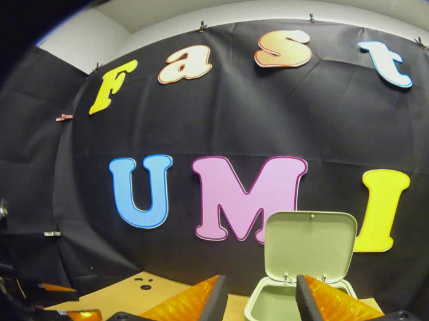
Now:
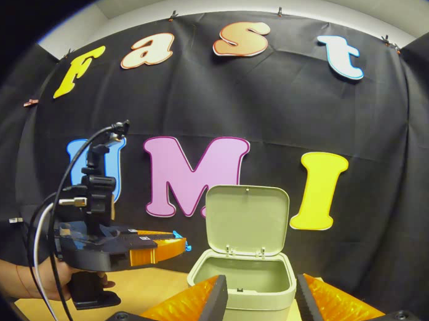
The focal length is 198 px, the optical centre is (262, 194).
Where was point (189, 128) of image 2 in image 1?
[240, 147]
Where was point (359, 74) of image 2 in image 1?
[408, 82]
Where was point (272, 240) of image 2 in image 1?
[336, 267]
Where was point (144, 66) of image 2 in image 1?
[184, 81]
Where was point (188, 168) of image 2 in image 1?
[242, 191]
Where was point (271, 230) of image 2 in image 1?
[335, 257]
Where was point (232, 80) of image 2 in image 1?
[282, 93]
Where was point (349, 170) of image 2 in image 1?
[411, 186]
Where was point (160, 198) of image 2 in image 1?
[211, 222]
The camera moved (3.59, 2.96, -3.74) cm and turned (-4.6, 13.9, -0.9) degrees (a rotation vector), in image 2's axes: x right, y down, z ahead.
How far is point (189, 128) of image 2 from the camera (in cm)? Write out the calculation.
Match in image 1: (240, 147)
Lens distortion: too large to triangulate
Depth ≈ 55.5 cm
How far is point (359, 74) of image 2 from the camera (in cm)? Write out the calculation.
Match in image 1: (408, 82)
Lens distortion: too large to triangulate
Depth ≈ 54.4 cm
